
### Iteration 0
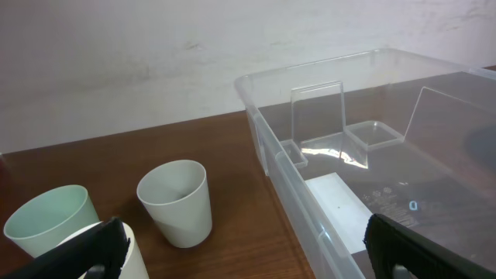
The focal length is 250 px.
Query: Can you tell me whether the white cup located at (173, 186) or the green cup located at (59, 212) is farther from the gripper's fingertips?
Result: The green cup.

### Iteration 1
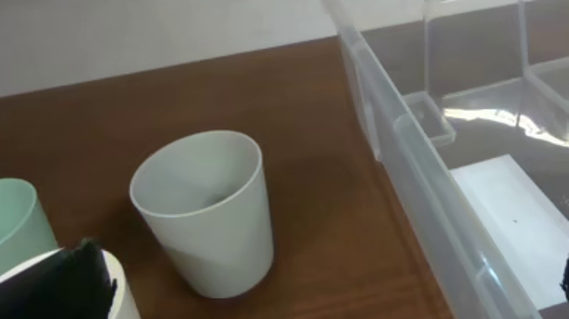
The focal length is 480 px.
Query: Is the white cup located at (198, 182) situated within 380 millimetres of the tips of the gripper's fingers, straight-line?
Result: Yes.

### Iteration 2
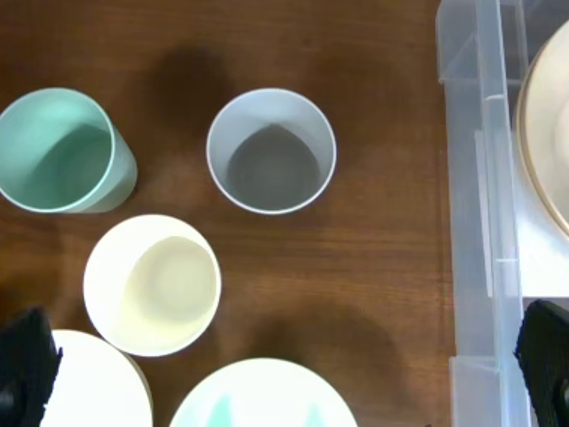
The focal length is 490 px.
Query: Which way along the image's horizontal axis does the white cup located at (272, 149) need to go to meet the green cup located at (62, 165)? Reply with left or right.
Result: Left.
